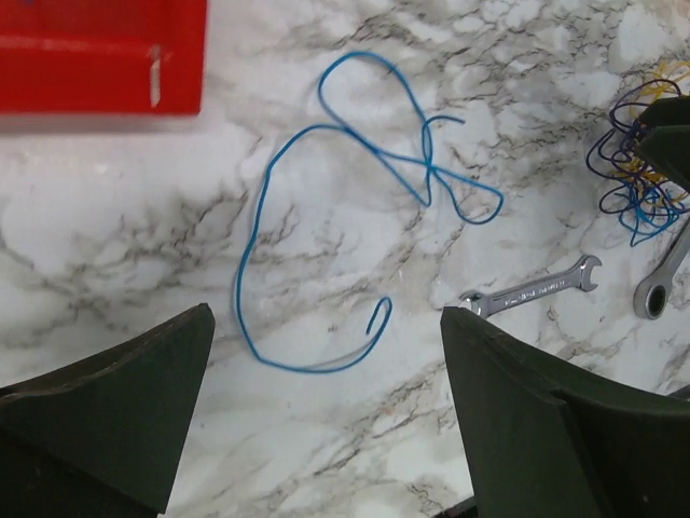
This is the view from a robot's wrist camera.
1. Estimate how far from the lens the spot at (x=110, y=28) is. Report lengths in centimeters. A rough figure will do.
approximately 16 cm
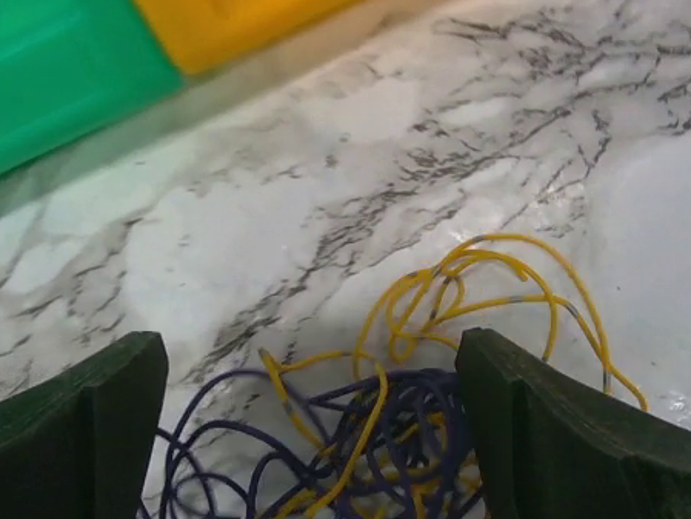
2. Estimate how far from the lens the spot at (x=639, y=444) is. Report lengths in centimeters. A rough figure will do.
approximately 8 cm
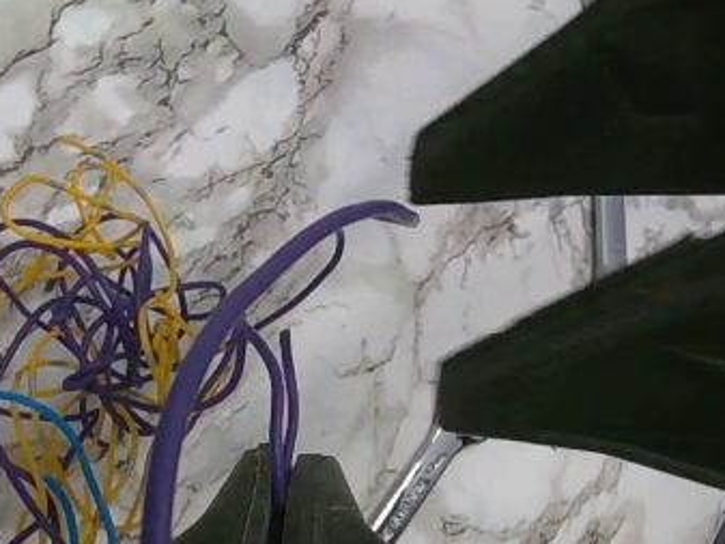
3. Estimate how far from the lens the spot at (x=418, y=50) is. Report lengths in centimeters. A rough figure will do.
approximately 38 cm
